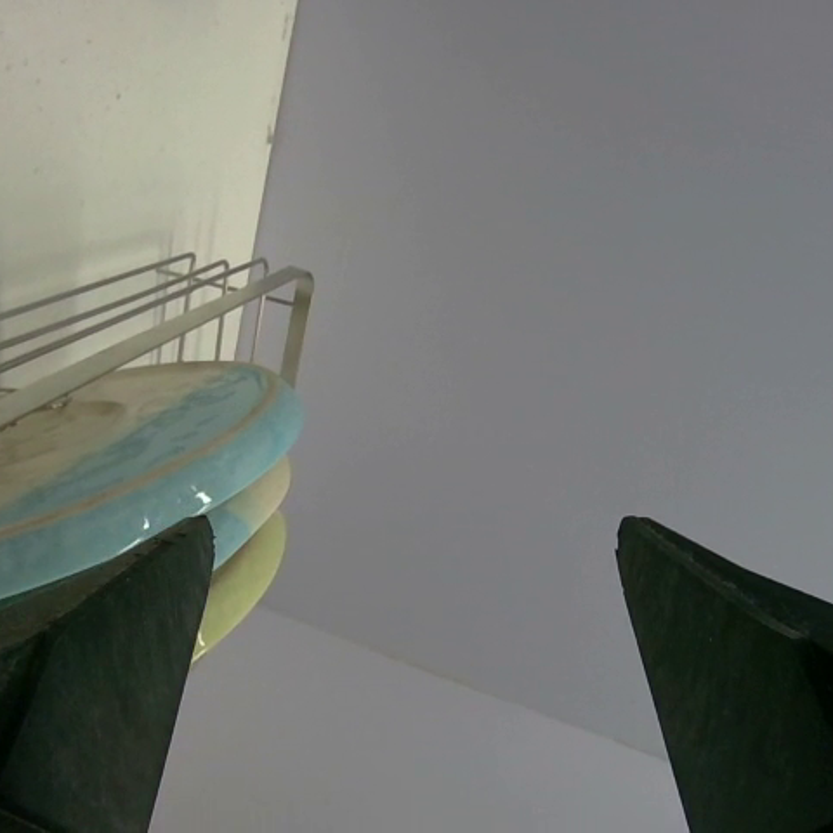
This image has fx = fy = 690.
1. In image terms, is the rack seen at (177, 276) left of the end effector?
Yes
2. How far in front of the end effector tip, along its axis, is the rack?
35.1 cm
